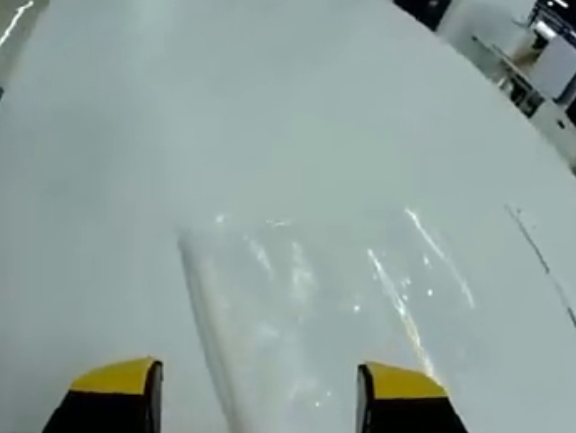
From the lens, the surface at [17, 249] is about 16.3 cm away.
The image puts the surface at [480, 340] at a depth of 25.2 cm.
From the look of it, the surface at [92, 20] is 35.1 cm from the camera.
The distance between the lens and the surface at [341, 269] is 24.8 cm.
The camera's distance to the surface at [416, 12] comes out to 222.5 cm.
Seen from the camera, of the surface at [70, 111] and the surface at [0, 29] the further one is the surface at [0, 29].
